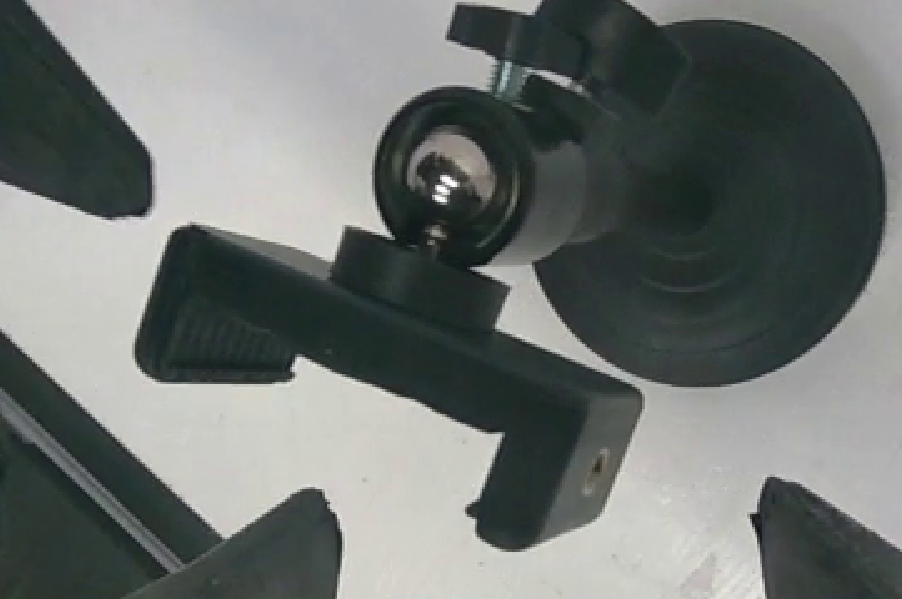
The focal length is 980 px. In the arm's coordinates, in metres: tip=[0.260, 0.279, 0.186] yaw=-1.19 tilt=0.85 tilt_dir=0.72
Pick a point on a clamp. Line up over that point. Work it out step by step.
Clamp: at (391, 355)
Where the gripper would land: (546, 502)
Gap right in the image: about -0.015 m
Gap up in the image: about 0.023 m
Image right, in the arm's axes = (cos(yaw), sin(yaw)) = (cos(-1.19), sin(-1.19)) = (0.372, -0.928)
Image up, in the arm's axes = (-sin(yaw), cos(yaw)) = (0.928, 0.372)
Move = gap right * image right + gap up * image up = -0.015 * (0.372, -0.928) + 0.023 * (0.928, 0.372) = (0.016, 0.022) m
Goal = tip + move = (0.260, 0.279) + (0.016, 0.022) = (0.276, 0.301) m
Length of the move = sqrt(0.016^2 + 0.022^2) = 0.027 m
Lined up before the move (within 0.02 m)? 0.027 >= 0.02, so no
